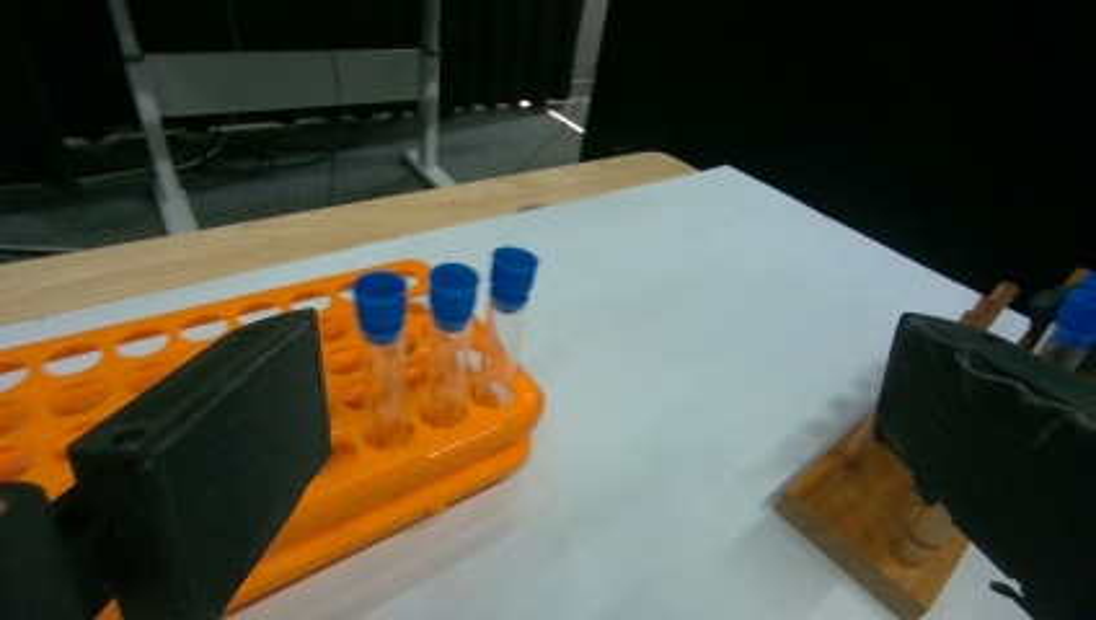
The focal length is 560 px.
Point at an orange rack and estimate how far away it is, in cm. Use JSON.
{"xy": [73, 375], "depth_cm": 20.9}
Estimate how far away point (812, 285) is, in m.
0.45
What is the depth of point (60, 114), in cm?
161.1
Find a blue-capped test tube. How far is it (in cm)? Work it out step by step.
Pixel: (378, 288)
Endpoints: (362, 361), (403, 359)
Size in the image = sqrt((403 - 362)**2 + (361 - 359)**2) = 41 px
Real size ~ 1.3 cm
Depth = focal length * real size / size in the image = 560 * 1.3 / 41 = 17.8 cm
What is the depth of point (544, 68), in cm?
250.5
